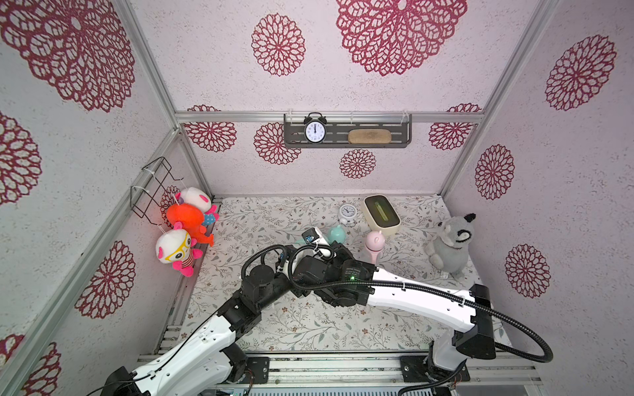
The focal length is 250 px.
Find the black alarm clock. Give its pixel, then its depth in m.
(315, 131), 0.914 m
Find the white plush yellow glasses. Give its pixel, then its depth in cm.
(175, 246), 81.7 cm
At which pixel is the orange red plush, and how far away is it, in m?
(189, 215), 0.909 m
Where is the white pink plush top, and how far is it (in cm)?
(190, 195), 95.4 cm
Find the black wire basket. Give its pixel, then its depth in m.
(141, 199), 0.745 m
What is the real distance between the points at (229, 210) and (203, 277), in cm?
34.8
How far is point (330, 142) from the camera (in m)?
0.954
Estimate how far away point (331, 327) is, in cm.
84.2
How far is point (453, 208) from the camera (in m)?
1.210
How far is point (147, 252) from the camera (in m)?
0.810
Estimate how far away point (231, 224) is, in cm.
113.0
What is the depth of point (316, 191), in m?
1.269
